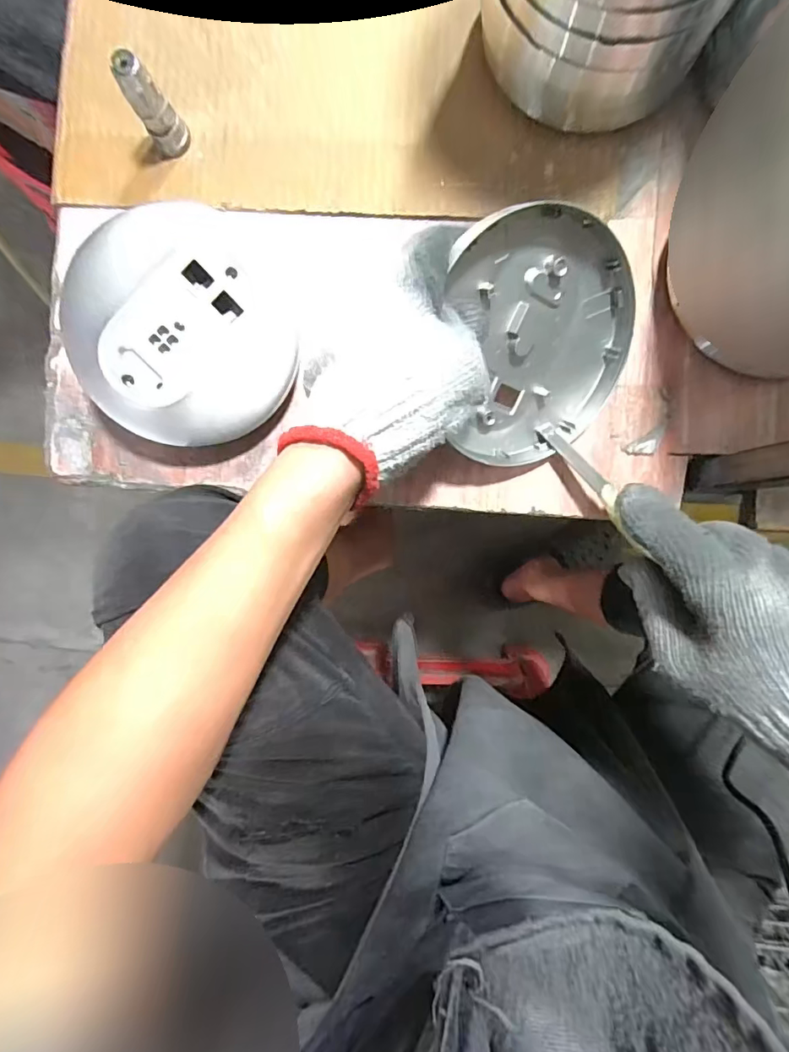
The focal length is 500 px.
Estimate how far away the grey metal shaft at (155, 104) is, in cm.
31.0
